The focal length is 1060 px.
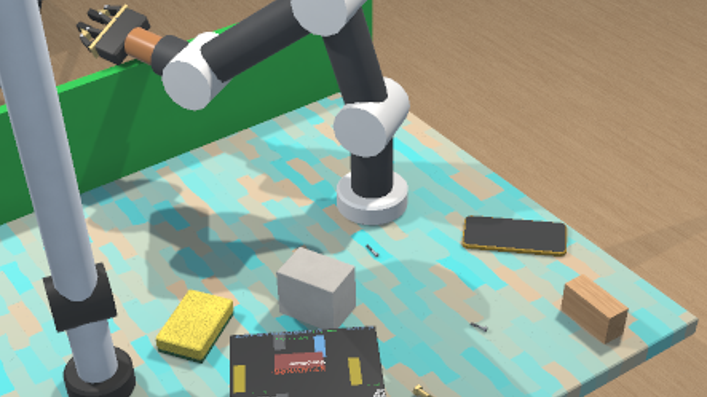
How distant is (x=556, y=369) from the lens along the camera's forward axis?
1.324 m

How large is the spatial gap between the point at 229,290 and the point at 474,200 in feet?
1.319

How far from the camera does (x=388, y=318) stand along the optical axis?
1399 mm

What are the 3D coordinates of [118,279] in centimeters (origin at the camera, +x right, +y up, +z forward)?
(-33.0, -11.4, 146.6)

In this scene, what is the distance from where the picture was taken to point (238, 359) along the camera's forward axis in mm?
1215

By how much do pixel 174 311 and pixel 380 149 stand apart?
14.16 inches

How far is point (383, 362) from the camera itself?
1.335 meters

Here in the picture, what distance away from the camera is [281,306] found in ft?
4.591

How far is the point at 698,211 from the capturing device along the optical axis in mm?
2565

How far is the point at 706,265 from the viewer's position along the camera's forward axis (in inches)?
94.98

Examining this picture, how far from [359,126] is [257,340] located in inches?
14.39

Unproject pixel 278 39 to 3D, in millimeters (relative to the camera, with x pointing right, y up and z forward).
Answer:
(-101, 214, 1430)

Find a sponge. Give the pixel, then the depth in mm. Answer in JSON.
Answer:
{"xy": [195, 326], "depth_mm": 1353}

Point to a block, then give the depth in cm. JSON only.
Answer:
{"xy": [594, 308], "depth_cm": 134.8}

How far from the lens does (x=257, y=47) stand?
144.2 cm
